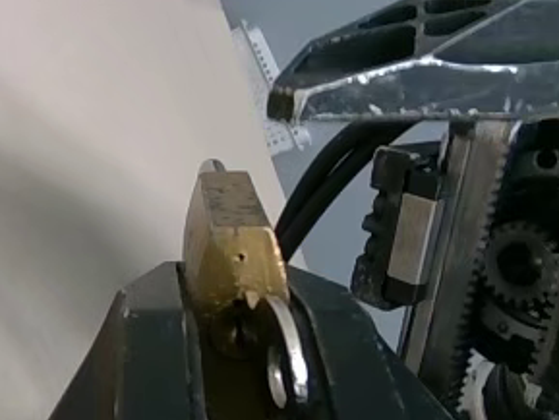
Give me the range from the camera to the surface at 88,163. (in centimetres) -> 33.1
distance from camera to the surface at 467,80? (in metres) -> 0.109
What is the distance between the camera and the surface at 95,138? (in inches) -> 13.6
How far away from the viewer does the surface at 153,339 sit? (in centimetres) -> 7.6
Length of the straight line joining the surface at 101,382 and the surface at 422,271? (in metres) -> 0.100
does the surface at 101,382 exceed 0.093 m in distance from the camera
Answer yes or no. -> No.
